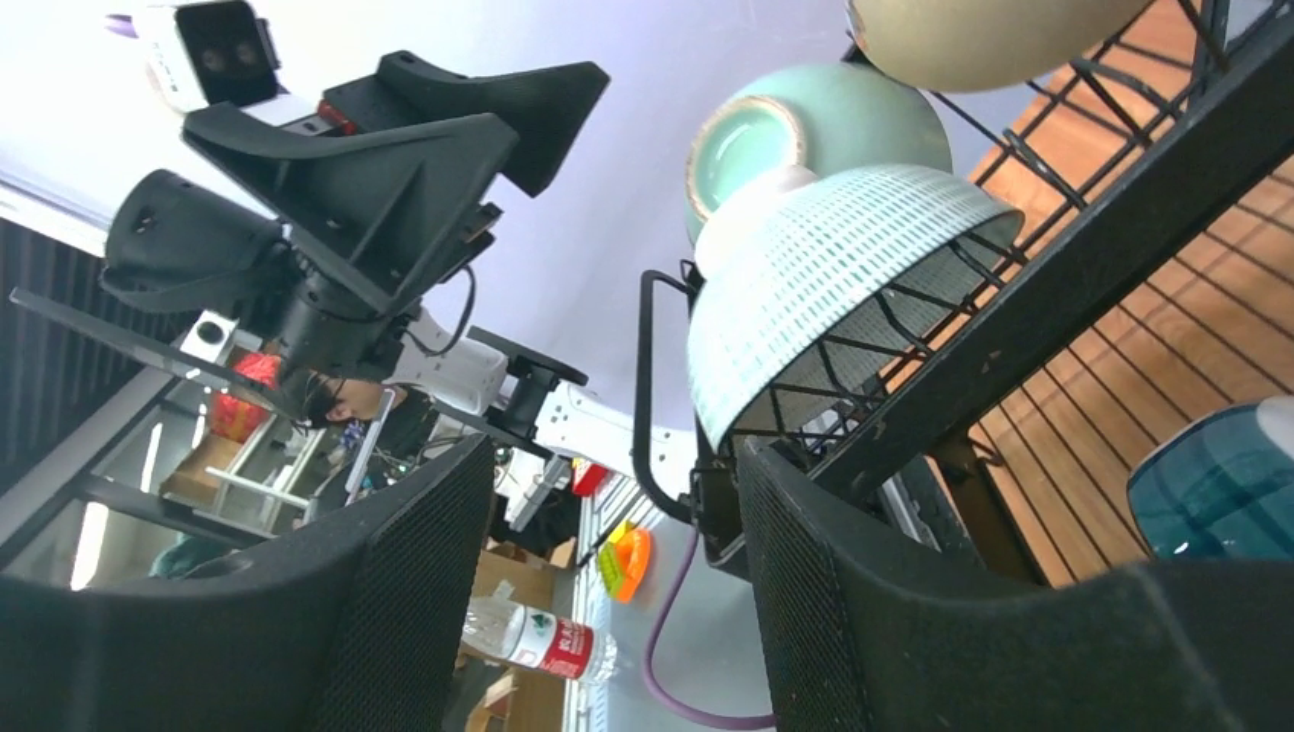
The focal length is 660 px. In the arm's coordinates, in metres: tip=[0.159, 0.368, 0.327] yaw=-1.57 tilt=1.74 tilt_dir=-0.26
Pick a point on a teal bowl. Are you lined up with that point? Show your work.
Teal bowl: at (829, 118)
Spot straight below the gripper: below the image
Offset right in the image ≈ 0.078 m
Offset up in the image ≈ 0.136 m
Image right, in the arm's axes = (cos(yaw), sin(yaw)) = (cos(-1.57), sin(-1.57)) = (0.001, -1.000)
Image up, in the arm's axes = (-sin(yaw), cos(yaw)) = (1.000, 0.001)
Move = offset right * image right + offset up * image up = 0.078 * (0.001, -1.000) + 0.136 * (1.000, 0.001) = (0.136, -0.078) m
Goal = tip + move = (0.159, 0.368) + (0.136, -0.078) = (0.295, 0.290) m
Distance to move = sqrt(0.136^2 + (-0.078)^2) = 0.157 m
Lined up (within 0.02 m)? 0.157 >= 0.02, so no
